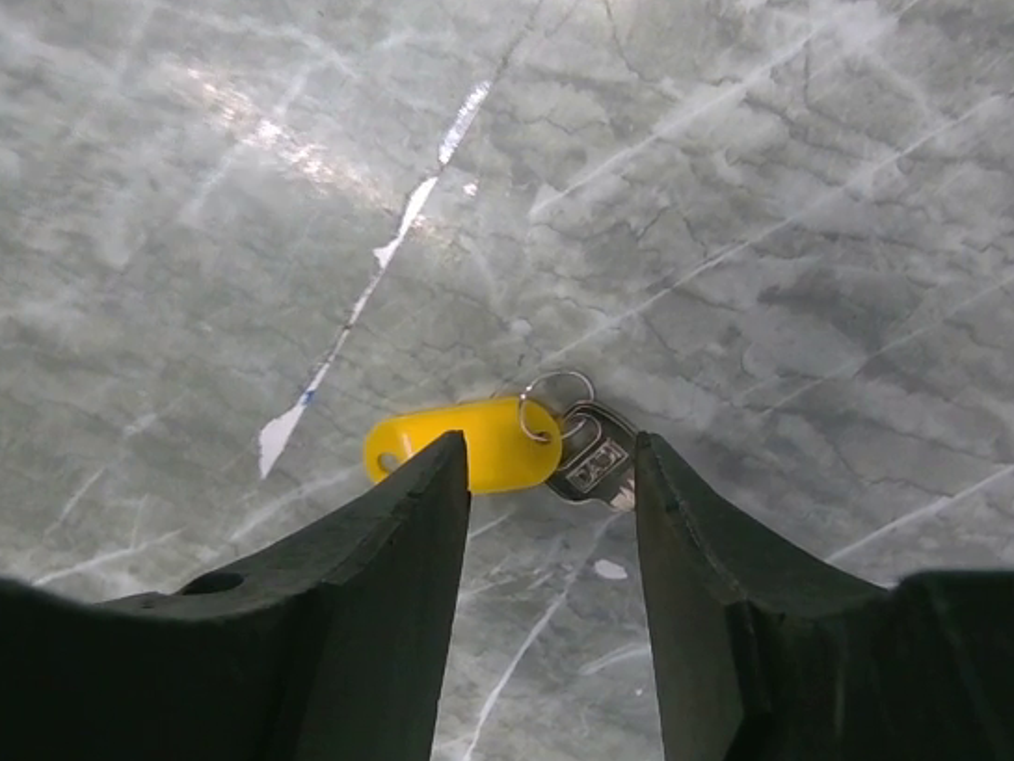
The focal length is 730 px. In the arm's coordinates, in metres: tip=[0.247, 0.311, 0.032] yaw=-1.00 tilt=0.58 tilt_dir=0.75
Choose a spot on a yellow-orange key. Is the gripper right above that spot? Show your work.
Yellow-orange key: at (508, 460)
Going straight down, the gripper lands at: (558, 421)
Error right in the image: about -0.010 m
Error up in the image: about -0.007 m
Image right, in the arm's axes = (cos(yaw), sin(yaw)) = (cos(-1.00), sin(-1.00)) = (0.540, -0.841)
Image up, in the arm's axes = (-sin(yaw), cos(yaw)) = (0.841, 0.540)
Move = error right * image right + error up * image up = -0.010 * (0.540, -0.841) + (-0.007) * (0.841, 0.540) = (-0.011, 0.005) m
Target = tip + move = (0.247, 0.311) + (-0.011, 0.005) = (0.236, 0.316) m
Distance to move = sqrt((-0.011)^2 + 0.005^2) = 0.012 m
Lined up (within 0.02 m)? 0.012 < 0.02, so yes
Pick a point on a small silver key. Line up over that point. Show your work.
Small silver key: at (594, 469)
Going straight down, the gripper lands at: (558, 421)
Error right in the image: about 0.008 m
Error up in the image: about -0.013 m
Image right, in the arm's axes = (cos(yaw), sin(yaw)) = (cos(-1.00), sin(-1.00)) = (0.540, -0.841)
Image up, in the arm's axes = (-sin(yaw), cos(yaw)) = (0.841, 0.540)
Move = error right * image right + error up * image up = 0.008 * (0.540, -0.841) + (-0.013) * (0.841, 0.540) = (-0.007, -0.014) m
Target = tip + move = (0.247, 0.311) + (-0.007, -0.014) = (0.240, 0.297) m
Distance to move = sqrt((-0.007)^2 + (-0.014)^2) = 0.016 m
Lined up before moving (within 0.02 m)? 0.016 < 0.02, so yes
